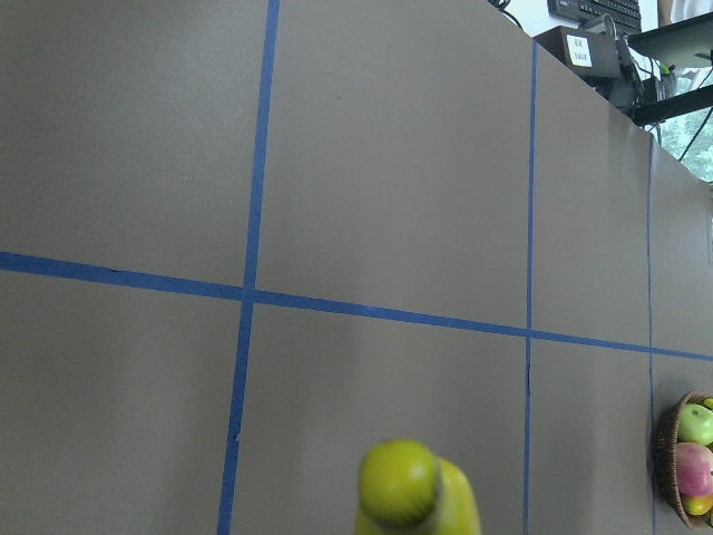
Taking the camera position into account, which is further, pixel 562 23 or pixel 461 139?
pixel 562 23

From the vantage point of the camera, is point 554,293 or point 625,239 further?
point 625,239

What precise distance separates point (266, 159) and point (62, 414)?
225 millimetres

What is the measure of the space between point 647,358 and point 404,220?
62.0 centimetres

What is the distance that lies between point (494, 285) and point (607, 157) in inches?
15.50

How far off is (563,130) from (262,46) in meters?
0.49

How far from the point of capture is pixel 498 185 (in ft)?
2.03

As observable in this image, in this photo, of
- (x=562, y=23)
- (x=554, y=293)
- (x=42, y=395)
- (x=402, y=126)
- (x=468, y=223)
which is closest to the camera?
(x=42, y=395)

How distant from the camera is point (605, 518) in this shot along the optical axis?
0.74 meters

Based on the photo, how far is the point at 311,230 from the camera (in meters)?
0.43

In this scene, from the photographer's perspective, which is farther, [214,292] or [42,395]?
[214,292]

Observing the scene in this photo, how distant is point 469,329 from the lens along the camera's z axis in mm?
563

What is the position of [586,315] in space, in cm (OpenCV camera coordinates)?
(33.2, 6.6, 74.7)

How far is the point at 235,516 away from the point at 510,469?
1.157ft

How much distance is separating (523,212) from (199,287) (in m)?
0.44

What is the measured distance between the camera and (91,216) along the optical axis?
320 millimetres

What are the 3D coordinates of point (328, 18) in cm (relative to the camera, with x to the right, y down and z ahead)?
(-2.5, -22.3, 45.9)

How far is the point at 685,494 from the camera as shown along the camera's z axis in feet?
2.80

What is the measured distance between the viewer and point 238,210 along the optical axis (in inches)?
15.28

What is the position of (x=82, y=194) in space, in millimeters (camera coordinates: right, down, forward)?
(-168, -46, 317)

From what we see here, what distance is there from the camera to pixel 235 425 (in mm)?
374

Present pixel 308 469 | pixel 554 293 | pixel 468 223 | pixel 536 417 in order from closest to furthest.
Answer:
pixel 308 469 < pixel 468 223 < pixel 536 417 < pixel 554 293

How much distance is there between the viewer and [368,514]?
0.13m
